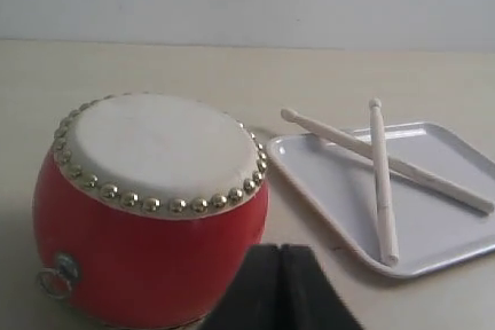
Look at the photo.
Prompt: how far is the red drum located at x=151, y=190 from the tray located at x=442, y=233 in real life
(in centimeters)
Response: 30.4

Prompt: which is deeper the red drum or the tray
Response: tray

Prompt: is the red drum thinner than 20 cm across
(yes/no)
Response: yes

